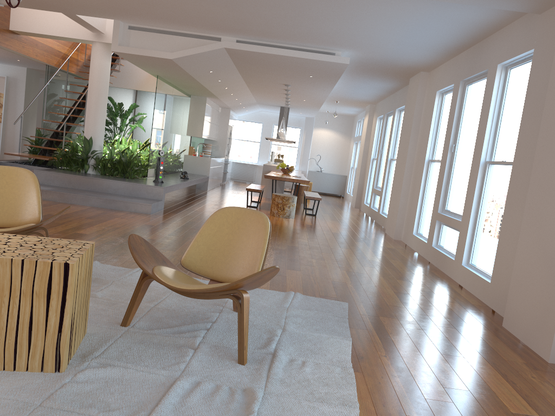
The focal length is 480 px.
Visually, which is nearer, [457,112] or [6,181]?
[6,181]

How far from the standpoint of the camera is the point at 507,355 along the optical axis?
3.21m

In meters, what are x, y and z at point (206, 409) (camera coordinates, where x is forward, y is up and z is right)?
(2.05, -0.86, -0.30)

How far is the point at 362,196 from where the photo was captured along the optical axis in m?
12.3

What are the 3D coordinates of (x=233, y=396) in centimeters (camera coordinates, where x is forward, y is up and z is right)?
(218, -85, -20)

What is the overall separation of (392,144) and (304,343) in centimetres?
743

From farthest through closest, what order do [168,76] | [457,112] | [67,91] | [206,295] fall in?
[67,91]
[168,76]
[457,112]
[206,295]

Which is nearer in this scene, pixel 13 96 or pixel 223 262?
pixel 223 262

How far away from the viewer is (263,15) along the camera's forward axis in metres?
5.64

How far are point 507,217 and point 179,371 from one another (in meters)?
3.28

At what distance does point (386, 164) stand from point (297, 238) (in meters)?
3.90

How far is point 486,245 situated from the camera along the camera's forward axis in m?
4.82

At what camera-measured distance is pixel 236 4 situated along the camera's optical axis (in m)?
5.36

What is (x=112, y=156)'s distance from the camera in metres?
8.31

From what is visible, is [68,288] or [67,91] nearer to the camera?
[68,288]

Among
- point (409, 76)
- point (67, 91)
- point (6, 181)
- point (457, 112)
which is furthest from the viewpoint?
point (67, 91)

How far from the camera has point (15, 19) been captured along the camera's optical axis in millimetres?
7992

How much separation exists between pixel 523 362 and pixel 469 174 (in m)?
2.64

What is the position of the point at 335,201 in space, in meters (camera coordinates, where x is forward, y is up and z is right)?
(14.06, 0.20, 1.70)

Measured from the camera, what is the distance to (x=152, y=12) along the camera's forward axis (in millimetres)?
6174

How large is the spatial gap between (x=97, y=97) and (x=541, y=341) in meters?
7.39

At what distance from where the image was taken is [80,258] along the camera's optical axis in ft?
7.44

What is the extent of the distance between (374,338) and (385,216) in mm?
6315
